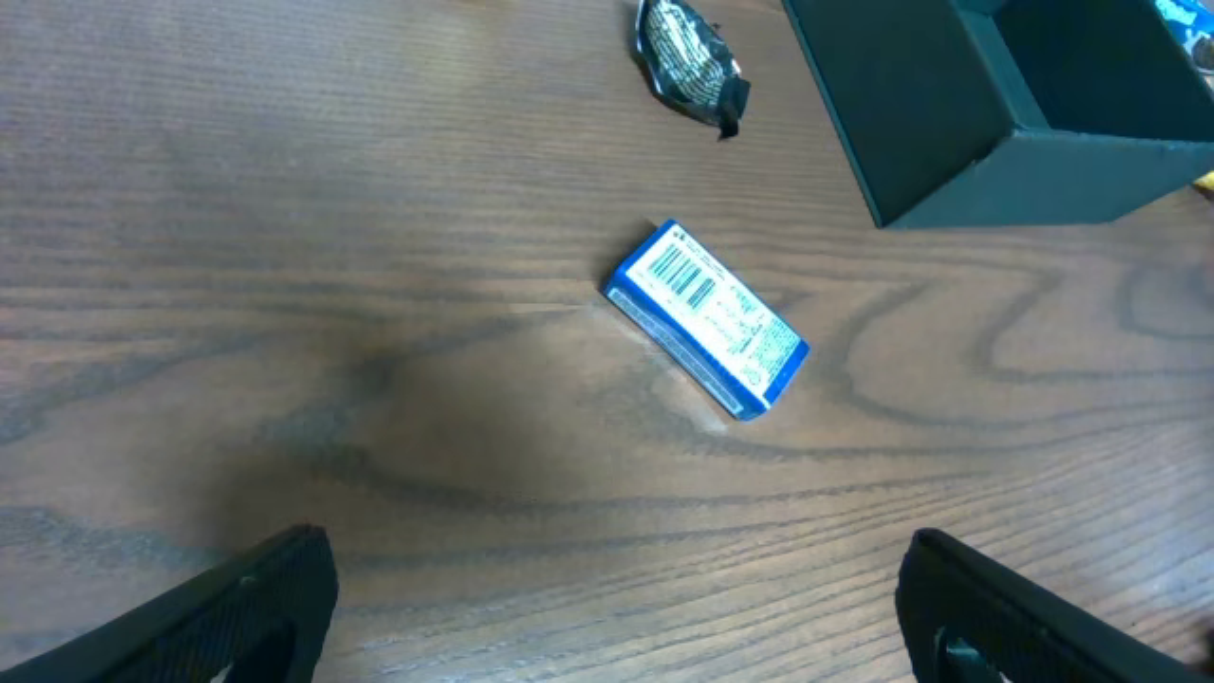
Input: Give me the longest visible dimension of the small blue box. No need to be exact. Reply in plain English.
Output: At full length, the small blue box measures close to 3 inches.
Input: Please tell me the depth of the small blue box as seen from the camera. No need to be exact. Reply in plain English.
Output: From the lens, the small blue box is about 9 inches away.
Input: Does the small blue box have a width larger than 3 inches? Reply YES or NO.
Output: NO
